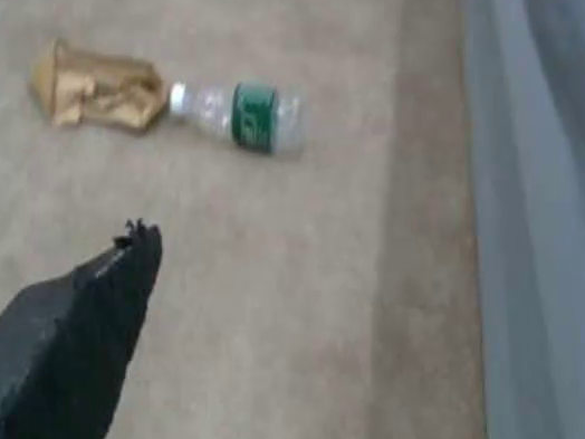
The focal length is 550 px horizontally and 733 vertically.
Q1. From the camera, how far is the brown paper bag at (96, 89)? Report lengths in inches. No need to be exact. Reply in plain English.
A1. Roughly 30 inches.

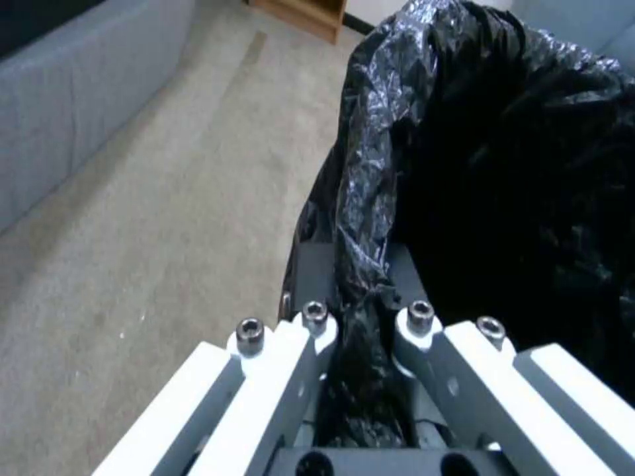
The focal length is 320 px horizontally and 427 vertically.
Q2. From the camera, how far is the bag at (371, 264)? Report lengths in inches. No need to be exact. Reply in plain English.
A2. Roughly 4 inches.

